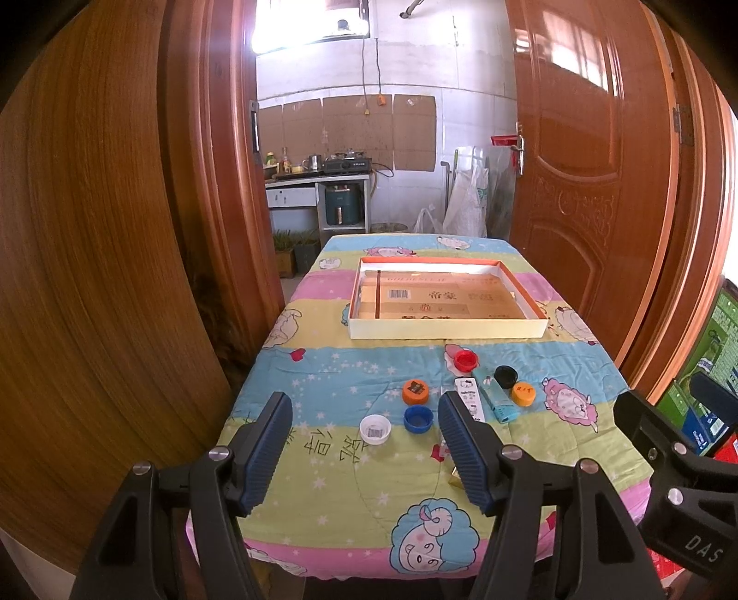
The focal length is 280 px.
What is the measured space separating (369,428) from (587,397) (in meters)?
0.282

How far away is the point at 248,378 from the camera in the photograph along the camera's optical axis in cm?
33.3

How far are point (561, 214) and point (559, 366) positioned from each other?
72.8 cm

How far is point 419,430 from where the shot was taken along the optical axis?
26.2cm

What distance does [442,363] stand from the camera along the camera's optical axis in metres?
0.349

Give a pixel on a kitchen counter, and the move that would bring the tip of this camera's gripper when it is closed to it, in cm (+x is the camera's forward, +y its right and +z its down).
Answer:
(318, 177), offset (150.4, -30.9, -96.3)

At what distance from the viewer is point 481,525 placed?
7.02 inches

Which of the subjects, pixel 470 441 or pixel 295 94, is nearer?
pixel 470 441

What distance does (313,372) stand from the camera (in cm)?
34.1

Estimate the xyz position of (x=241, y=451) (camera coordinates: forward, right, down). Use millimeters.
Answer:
(74, -38, 39)

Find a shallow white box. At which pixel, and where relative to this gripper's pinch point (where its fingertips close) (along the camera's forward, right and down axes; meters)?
(447, 330), offset (0.249, 0.112, -0.024)

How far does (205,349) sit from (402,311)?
0.294 meters

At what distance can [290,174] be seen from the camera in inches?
66.42

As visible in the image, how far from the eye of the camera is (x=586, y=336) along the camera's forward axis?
1.234 ft

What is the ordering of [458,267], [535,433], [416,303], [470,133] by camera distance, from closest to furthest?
[535,433], [416,303], [458,267], [470,133]

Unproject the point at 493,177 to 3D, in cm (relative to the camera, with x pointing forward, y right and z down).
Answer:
(167.3, 90.1, -102.8)

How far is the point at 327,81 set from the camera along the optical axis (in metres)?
1.629

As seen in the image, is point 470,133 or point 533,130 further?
point 470,133

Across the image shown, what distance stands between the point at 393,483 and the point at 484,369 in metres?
0.177
